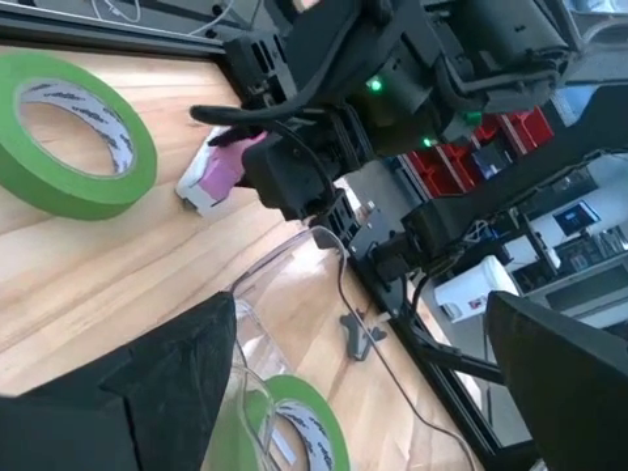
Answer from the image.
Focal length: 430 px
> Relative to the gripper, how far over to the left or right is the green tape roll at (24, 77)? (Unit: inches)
Just about 8.3 inches left.
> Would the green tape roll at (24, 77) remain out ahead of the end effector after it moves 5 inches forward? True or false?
true
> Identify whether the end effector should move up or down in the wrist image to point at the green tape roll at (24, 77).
Camera frame says up.
